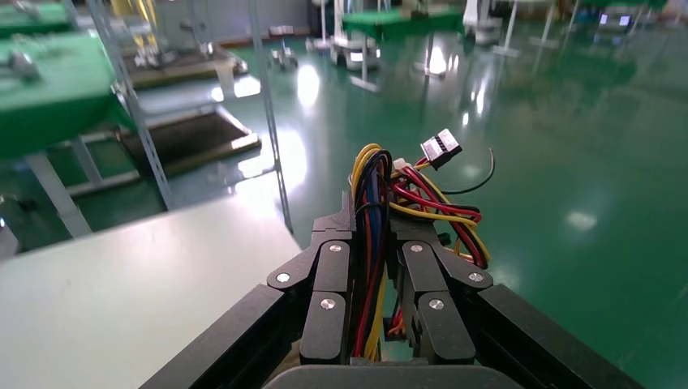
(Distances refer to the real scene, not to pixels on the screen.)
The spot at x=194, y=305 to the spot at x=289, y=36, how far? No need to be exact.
540 centimeters.
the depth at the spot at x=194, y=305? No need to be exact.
65 centimeters.
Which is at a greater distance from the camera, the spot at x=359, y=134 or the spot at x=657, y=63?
The spot at x=657, y=63.
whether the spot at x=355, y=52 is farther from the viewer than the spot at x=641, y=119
Yes.
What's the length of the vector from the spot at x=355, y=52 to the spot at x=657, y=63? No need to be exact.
348 centimeters.
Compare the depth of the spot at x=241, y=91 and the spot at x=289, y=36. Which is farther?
The spot at x=289, y=36.
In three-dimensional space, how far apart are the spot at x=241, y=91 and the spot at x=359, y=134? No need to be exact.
135 centimeters.
